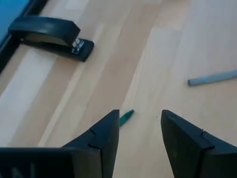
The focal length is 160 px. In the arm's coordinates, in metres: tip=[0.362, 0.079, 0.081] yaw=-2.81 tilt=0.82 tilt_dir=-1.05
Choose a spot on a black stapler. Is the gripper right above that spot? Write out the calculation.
Black stapler: pixel (49, 36)
Where the gripper would land: (152, 139)
Offset right in the image ≈ -0.126 m
Offset up in the image ≈ 0.133 m
Image right, in the arm's axes = (cos(yaw), sin(yaw)) = (cos(-2.81), sin(-2.81)) = (-0.946, -0.326)
Image up, in the arm's axes = (-sin(yaw), cos(yaw)) = (0.326, -0.946)
Move = offset right · image right + offset up · image up = -0.126 · (-0.946, -0.326) + 0.133 · (0.326, -0.946) = (0.163, -0.085) m
Target = tip + move = (0.362, 0.079) + (0.163, -0.085) = (0.525, -0.006) m
Distance to move = √(0.163² + (-0.085)²) = 0.184 m
Lined up (within 0.02 m)? 0.184 ≥ 0.02, so no
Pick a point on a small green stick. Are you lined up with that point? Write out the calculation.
Small green stick: pixel (126, 117)
Where the gripper would land: (152, 139)
Offset right in the image ≈ -0.030 m
Offset up in the image ≈ 0.027 m
Image right, in the arm's axes = (cos(yaw), sin(yaw)) = (cos(-2.81), sin(-2.81)) = (-0.946, -0.326)
Image up, in the arm's axes = (-sin(yaw), cos(yaw)) = (0.326, -0.946)
Move = offset right · image right + offset up · image up = -0.030 · (-0.946, -0.326) + 0.027 · (0.326, -0.946) = (0.037, -0.016) m
Target = tip + move = (0.362, 0.079) + (0.037, -0.016) = (0.399, 0.063) m
Distance to move = √(0.037² + (-0.016)²) = 0.040 m
Lined up (within 0.02 m)? 0.040 ≥ 0.02, so no
